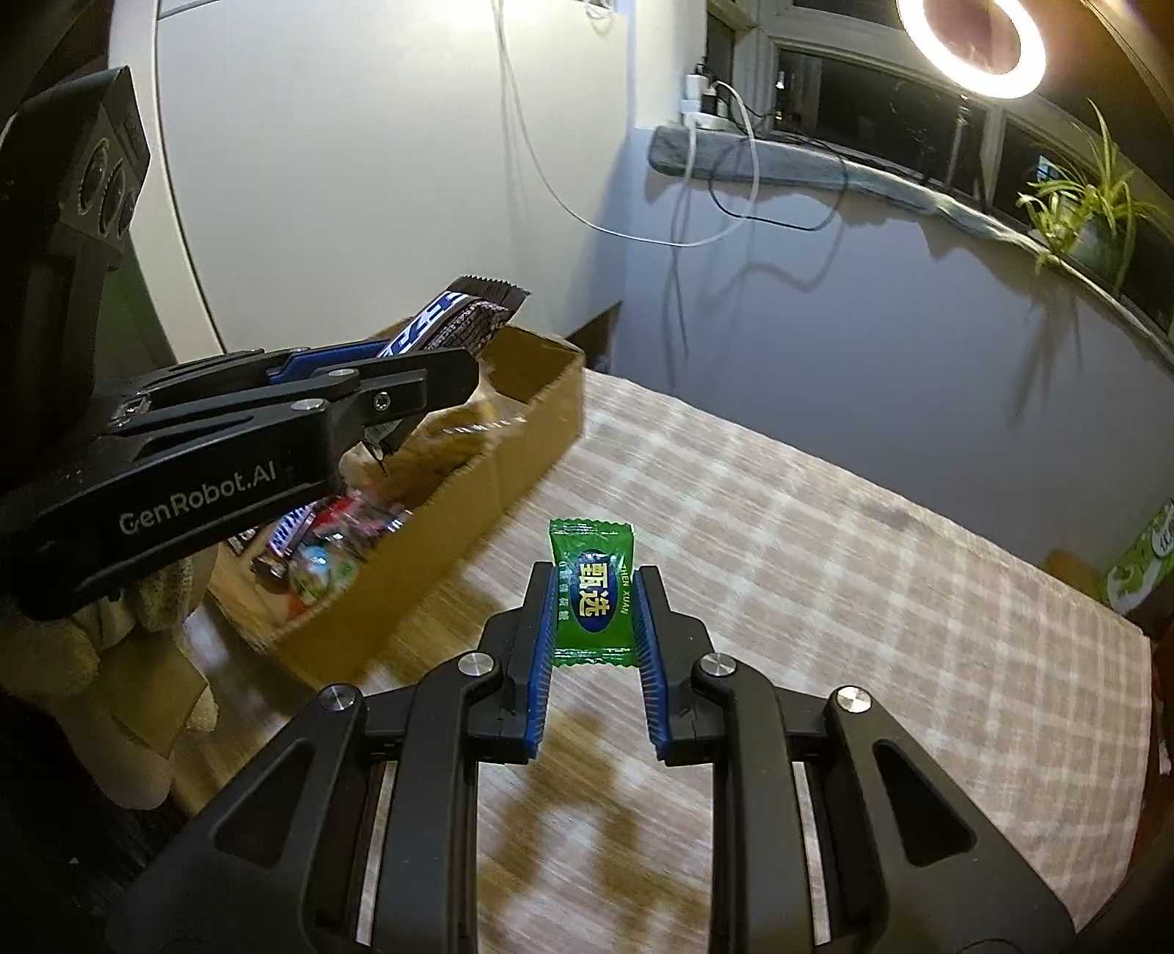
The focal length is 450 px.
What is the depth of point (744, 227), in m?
0.572
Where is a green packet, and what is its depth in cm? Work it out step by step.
Pixel: (593, 551)
Endpoints: (591, 521), (594, 663)
Size in the image = √((594 − 591)² + (663 − 521)²) = 142 px
Physical size ≈ 3.9 cm
Distance from the camera = focal length × physical size ÷ size in the image = 450 × 3.9 ÷ 142 = 12.4 cm
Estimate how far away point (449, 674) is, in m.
0.071
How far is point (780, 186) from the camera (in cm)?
50.0
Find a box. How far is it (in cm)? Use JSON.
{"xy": [328, 643], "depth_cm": 16.3}
